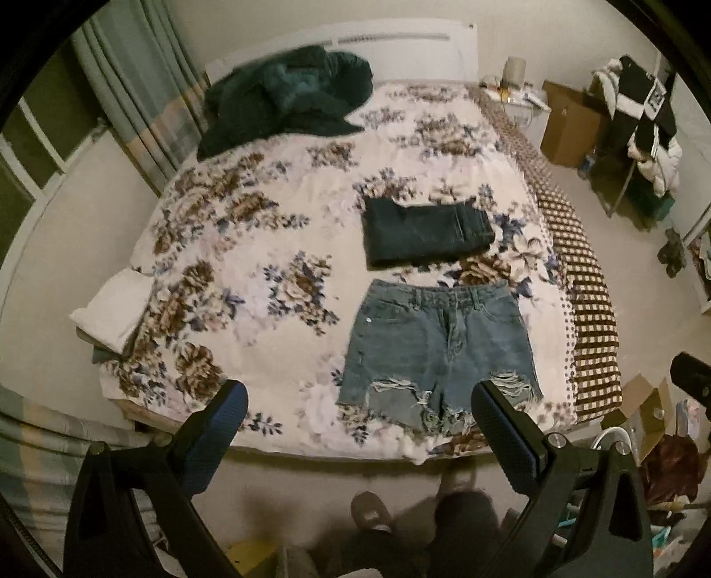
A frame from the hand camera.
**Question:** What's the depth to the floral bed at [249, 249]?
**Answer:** It's 0.813 m away.

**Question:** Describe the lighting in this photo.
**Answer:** The room is lit fairly dimly, with the corners and edges of the view looking darker.

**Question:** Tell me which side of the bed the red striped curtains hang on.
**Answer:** The curtains are on the left side of the bed, but they are mostly grey-blue rather than red.

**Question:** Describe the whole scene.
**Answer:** A bedroom is seen from the foot of a bed with a floral cover, where clothes including ripped denim shorts are laid out. Curtains and a window are on the left, while boxes and other belongings clutter the right side. Two dark gripper fingers reach in from the bottom of the view.

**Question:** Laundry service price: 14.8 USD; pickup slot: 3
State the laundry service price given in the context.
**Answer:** The laundry service price is 14.8 USD.

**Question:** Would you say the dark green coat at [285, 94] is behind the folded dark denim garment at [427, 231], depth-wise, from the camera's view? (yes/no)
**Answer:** yes

